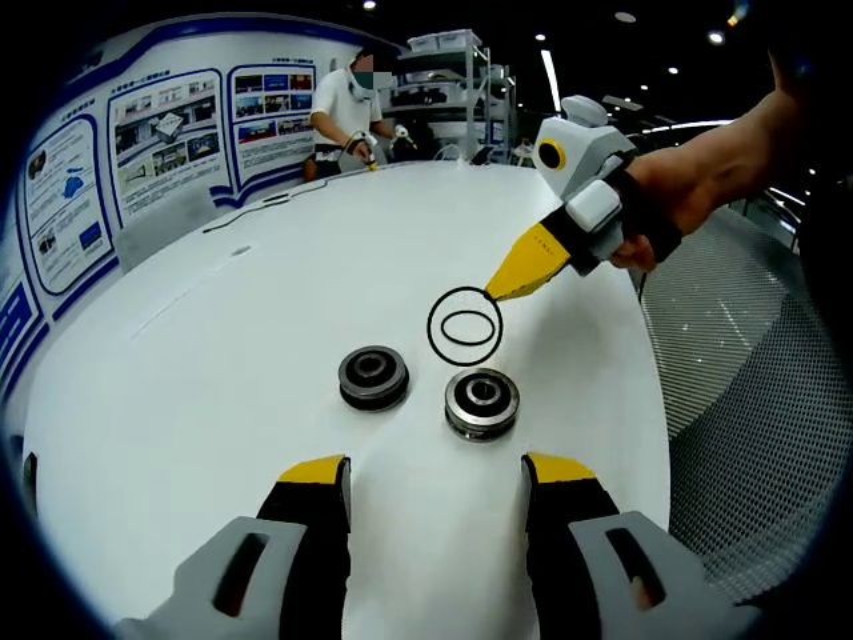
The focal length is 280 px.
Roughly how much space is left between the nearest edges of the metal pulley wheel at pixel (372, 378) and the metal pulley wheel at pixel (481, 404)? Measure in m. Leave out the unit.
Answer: 0.025
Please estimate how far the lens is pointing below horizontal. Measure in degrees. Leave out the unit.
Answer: 37
